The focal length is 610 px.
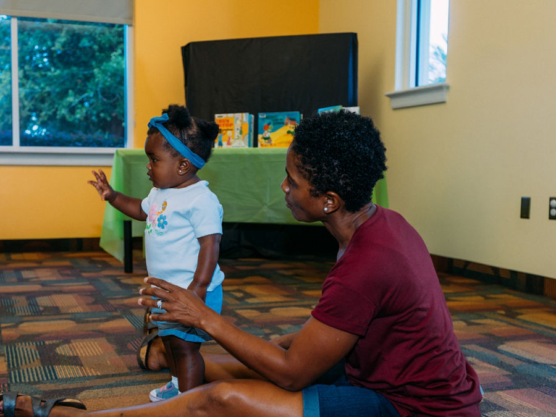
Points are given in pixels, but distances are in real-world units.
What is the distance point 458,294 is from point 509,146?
0.82m

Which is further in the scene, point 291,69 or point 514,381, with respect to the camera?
point 291,69

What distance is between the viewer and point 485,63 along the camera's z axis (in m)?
3.36

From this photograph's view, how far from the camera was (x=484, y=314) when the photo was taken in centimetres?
266

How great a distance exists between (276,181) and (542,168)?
1293mm

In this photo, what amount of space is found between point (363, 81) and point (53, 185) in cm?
239

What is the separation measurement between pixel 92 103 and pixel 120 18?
68 cm

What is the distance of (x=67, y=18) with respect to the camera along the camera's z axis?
14.6 feet

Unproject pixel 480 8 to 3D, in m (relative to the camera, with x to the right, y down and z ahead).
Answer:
(1.10, -1.09, 3.40)

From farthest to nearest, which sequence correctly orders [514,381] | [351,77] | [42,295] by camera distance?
[351,77], [42,295], [514,381]

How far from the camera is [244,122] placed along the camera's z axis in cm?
361

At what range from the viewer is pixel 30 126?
175 inches

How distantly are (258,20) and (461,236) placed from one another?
8.05ft

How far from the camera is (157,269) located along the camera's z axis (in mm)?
1560

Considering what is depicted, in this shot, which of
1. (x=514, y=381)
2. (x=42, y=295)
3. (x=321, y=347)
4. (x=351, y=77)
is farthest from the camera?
(x=351, y=77)

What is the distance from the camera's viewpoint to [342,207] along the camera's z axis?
3.50 ft

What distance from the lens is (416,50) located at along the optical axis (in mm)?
3948

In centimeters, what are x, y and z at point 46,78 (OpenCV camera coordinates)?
(-172, -97, 446)

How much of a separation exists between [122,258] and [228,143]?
93cm

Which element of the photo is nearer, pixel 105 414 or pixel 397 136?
pixel 105 414

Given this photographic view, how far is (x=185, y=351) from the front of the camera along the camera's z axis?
4.78ft

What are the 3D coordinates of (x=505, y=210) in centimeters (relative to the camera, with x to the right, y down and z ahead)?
(119, 1, 328)

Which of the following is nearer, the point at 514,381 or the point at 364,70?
the point at 514,381
